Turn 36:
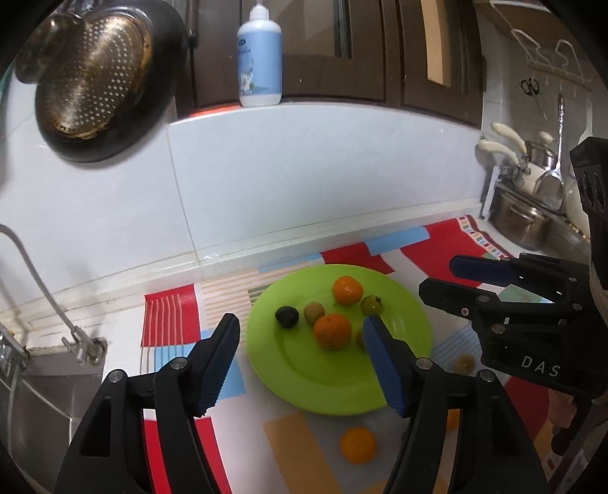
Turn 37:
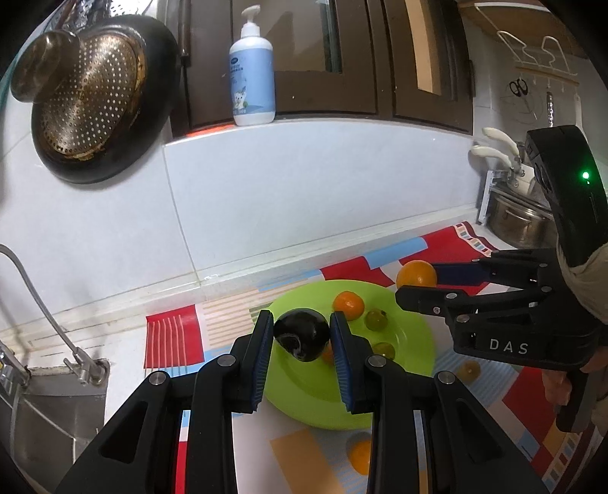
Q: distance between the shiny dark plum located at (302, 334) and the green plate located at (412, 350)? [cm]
~19.1 cm
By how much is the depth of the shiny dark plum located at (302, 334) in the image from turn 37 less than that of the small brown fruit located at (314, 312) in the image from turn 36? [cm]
15.7 cm
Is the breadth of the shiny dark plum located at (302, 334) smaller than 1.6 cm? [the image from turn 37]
No
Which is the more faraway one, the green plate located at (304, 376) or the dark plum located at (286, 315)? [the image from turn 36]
The dark plum
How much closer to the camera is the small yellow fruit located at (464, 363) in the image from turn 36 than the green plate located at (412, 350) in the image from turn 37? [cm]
4.4 cm
